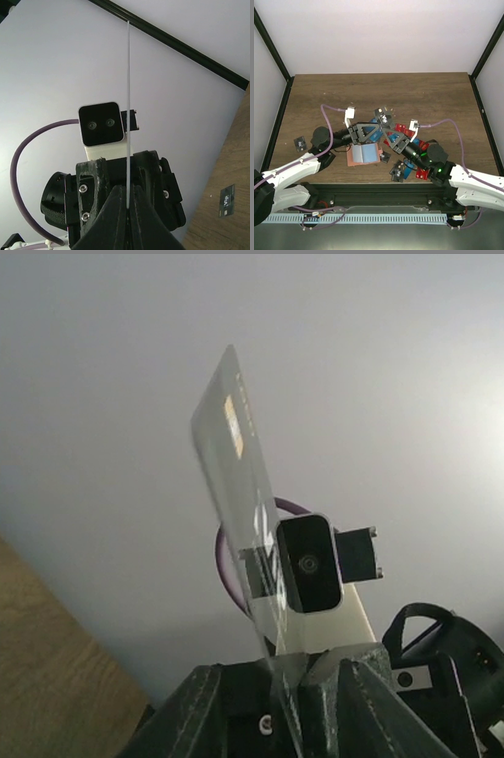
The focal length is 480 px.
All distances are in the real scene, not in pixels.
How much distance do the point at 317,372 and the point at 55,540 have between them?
0.460m

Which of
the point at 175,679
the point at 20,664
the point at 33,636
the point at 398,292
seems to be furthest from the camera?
the point at 175,679

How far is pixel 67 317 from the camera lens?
27.77 inches

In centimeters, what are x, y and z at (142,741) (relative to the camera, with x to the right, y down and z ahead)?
(-1.4, 3.1, 6.2)

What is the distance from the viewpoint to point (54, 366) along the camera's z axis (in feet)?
2.332

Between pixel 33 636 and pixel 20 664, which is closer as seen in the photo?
pixel 20 664

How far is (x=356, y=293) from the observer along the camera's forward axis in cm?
68.5

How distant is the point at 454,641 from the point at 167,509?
528 mm

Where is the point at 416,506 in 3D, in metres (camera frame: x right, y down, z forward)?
(0.246, 0.000, 0.702)

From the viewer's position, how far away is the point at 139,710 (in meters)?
0.649

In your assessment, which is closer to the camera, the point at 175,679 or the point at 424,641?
the point at 424,641

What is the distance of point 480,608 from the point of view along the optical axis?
2.331ft

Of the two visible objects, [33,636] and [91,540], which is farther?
[91,540]

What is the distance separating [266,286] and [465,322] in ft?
0.962

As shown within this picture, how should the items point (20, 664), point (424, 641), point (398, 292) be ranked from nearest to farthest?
1. point (424, 641)
2. point (20, 664)
3. point (398, 292)

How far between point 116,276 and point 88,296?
4.9 centimetres

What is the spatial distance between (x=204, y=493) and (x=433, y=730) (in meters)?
0.566

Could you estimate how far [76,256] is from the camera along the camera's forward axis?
2.292ft

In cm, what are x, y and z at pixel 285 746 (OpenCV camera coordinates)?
(0.7, 5.4, 10.5)

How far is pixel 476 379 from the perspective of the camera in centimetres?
68.5

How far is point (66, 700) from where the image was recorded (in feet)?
1.786

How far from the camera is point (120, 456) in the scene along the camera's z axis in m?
0.716

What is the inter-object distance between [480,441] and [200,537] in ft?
1.443
